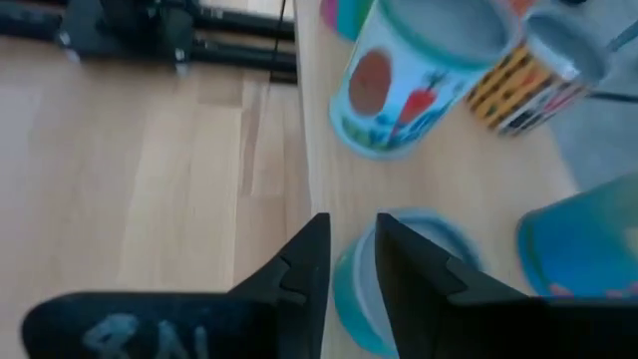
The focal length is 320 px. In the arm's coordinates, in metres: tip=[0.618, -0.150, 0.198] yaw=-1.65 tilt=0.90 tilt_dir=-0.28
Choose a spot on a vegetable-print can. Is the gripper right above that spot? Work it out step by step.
Vegetable-print can: pixel (433, 43)
Spot straight below the gripper: (275, 307)
Error right in the image ≈ 0.029 m
Error up in the image ≈ 0.068 m
Image right, in the arm's axes = (cos(yaw), sin(yaw)) = (cos(-1.65), sin(-1.65)) = (-0.079, -0.997)
Image up, in the arm's axes = (-sin(yaw), cos(yaw)) = (0.997, -0.079)
Move = error right · image right + error up · image up = 0.029 · (-0.079, -0.997) + 0.068 · (0.997, -0.079) = (0.066, -0.034) m
Target = tip + move = (0.618, -0.150) + (0.066, -0.034) = (0.684, -0.184) m
Distance to move = √(0.066² + (-0.034)²) = 0.074 m
Lined up (within 0.02 m)? 0.074 ≥ 0.02, so no
